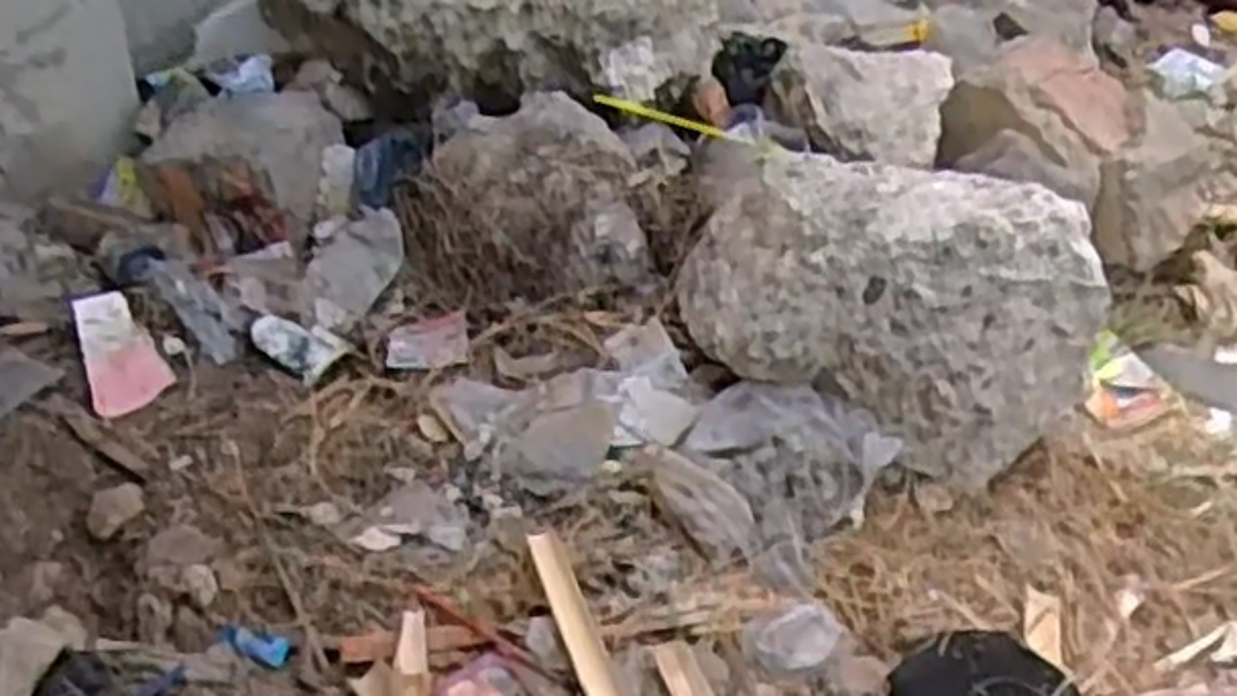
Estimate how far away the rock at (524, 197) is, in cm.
129.1
